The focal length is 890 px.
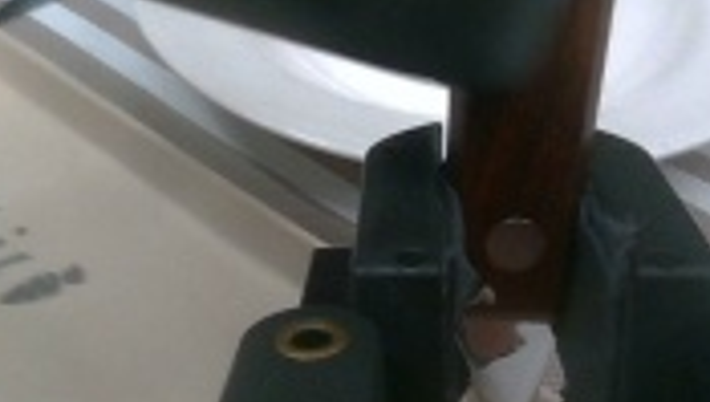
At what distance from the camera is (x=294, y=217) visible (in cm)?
24.4

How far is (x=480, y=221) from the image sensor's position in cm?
8.6

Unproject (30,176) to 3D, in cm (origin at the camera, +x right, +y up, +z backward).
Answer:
(-9.0, 0.7, -25.2)

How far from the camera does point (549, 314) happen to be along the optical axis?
90 millimetres

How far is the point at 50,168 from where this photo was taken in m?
0.254

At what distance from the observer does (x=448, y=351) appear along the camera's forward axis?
0.251 feet

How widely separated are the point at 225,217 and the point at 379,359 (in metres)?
0.170

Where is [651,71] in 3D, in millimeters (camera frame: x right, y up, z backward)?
(92, 40, -265)

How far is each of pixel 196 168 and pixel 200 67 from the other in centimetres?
2.7

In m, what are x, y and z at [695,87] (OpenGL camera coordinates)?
(0.095, 0.032, -0.238)

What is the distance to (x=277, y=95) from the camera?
0.237 metres

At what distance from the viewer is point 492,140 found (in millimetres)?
81

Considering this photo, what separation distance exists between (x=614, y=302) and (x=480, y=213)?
1.6 cm

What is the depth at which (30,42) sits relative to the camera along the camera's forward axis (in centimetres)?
30.3

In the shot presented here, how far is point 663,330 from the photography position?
7.4 centimetres

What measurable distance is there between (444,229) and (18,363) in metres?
0.159
